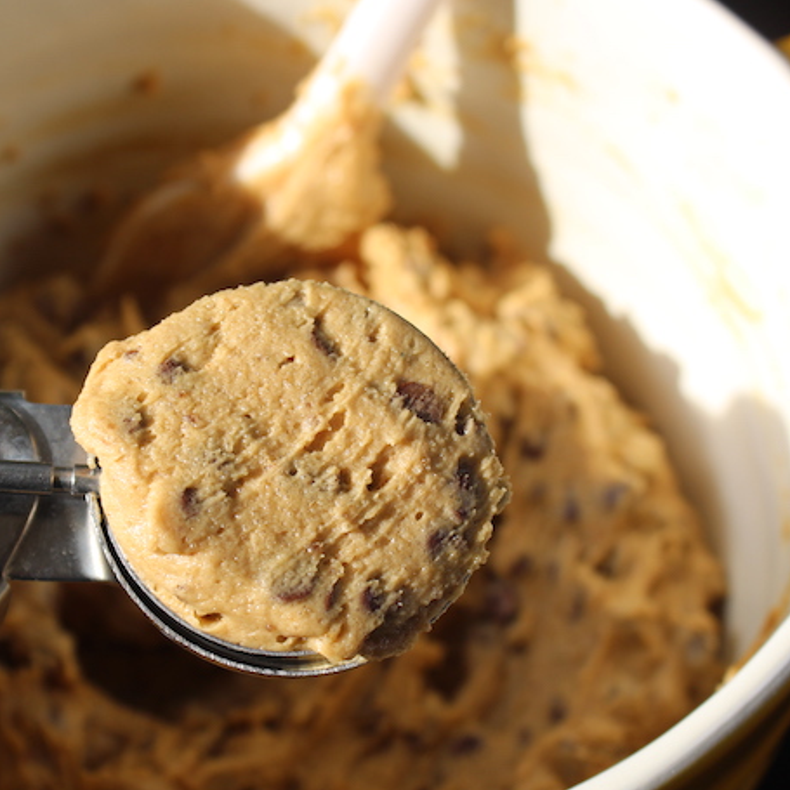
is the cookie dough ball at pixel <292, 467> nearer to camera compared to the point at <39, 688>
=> yes
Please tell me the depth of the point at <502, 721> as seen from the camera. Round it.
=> about 26 cm
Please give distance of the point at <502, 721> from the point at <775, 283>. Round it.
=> about 8 cm
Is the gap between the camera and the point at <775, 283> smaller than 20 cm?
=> no
